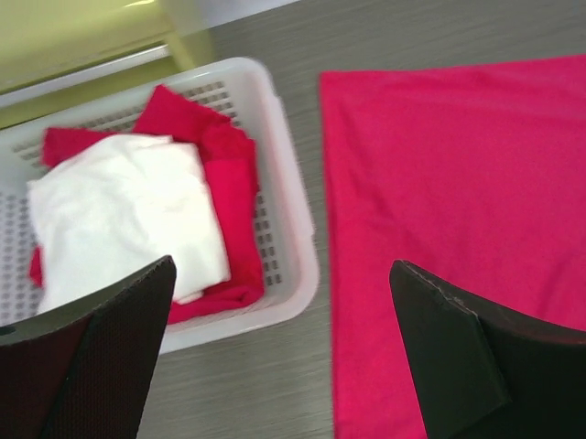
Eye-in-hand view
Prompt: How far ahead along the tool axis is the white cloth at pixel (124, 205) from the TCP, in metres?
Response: 0.166 m

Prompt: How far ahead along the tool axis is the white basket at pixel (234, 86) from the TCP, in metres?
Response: 0.269 m

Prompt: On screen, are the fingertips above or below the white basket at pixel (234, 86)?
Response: below

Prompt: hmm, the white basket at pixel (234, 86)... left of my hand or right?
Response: left

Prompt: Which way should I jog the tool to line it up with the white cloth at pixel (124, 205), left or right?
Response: left

